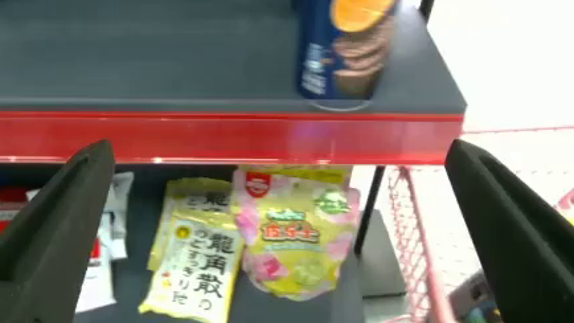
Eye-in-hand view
Q1. Could you estimate how far the spot at pixel column 455, row 46 is from the camera? Answer in inches.
A1. 86.9 in.

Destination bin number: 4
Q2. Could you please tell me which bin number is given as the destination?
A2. The destination is bin number 4.

Q3. Please tell me the depth of the blue can at pixel column 349, row 17 as seen from the camera. Answer in inches.
A3. 10.7 in.

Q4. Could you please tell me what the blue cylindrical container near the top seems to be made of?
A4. Metal

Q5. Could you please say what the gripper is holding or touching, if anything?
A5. Nothing

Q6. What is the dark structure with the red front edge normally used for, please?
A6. Storing or displaying goods

